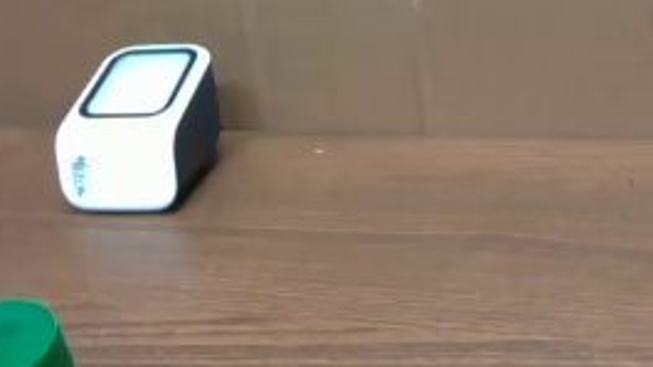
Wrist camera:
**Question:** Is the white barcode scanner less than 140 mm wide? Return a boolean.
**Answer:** true

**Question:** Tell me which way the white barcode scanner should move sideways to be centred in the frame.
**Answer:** right

